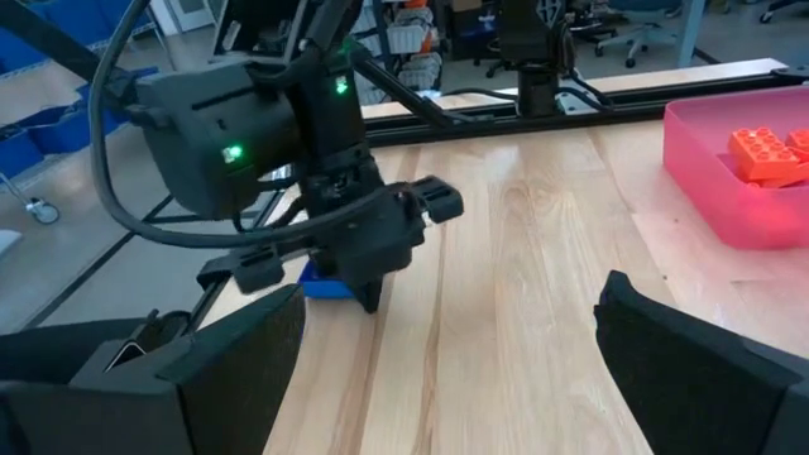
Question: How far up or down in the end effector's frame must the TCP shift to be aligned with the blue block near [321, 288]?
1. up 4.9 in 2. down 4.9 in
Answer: 2

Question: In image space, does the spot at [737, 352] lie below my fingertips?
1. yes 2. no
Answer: 1

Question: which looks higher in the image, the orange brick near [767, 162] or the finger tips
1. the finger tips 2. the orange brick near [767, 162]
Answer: 2

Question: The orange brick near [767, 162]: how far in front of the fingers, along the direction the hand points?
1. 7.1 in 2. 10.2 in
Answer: 2

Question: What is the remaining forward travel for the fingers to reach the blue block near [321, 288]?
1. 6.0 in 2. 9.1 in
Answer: 2

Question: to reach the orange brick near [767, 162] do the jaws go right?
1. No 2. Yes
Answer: 2

